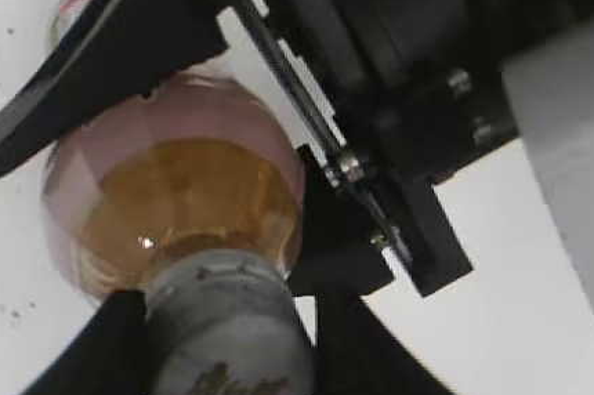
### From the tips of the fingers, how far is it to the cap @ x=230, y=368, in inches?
approx. 0.5 inches

